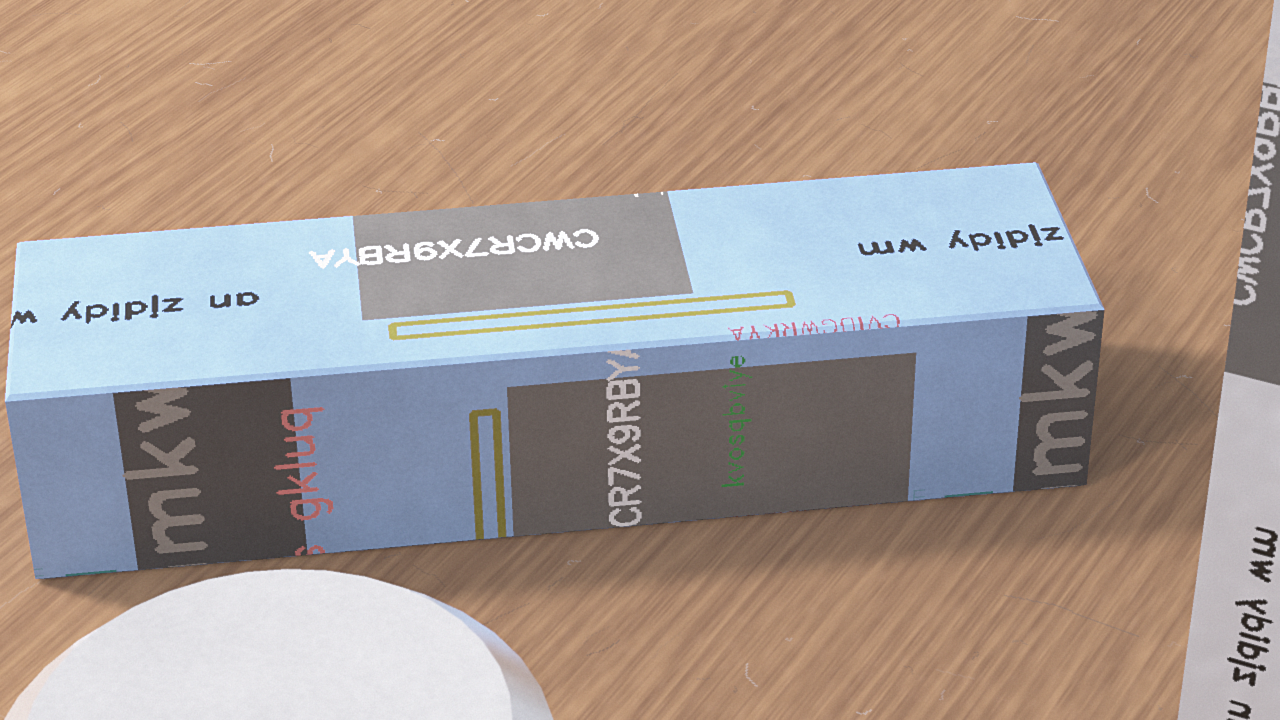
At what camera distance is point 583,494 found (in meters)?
0.497

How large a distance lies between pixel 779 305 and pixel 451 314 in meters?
0.055

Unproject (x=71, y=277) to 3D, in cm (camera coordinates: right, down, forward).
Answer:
(-9.7, -1.4, 49.8)

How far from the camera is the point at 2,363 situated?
1.785ft

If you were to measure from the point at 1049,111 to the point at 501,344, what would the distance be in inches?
7.06

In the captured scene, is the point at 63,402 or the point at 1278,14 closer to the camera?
the point at 1278,14

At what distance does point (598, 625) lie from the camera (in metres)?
0.483

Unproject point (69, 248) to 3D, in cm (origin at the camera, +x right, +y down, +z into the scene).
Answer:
(-9.9, -1.9, 50.5)

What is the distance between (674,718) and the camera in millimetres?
464

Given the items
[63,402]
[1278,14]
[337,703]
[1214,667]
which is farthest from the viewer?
[63,402]

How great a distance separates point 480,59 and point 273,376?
6.88 inches

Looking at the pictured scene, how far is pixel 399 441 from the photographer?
485mm

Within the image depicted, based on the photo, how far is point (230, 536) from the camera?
1.616 feet

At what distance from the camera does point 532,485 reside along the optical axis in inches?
19.47

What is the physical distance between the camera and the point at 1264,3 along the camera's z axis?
0.651 meters

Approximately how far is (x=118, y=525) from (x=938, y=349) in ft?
0.460

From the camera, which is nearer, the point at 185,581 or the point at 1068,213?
the point at 185,581

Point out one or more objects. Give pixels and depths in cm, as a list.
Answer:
- box [546,367]: 48.0 cm
